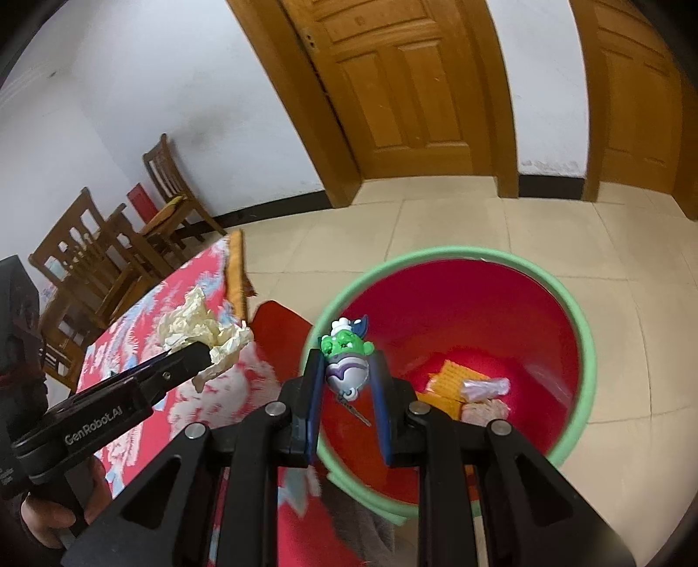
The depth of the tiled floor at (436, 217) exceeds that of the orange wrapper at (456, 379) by 74 cm.
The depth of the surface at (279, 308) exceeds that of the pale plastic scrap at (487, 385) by 8 cm.
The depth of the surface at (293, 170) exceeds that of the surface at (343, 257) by 19 cm.
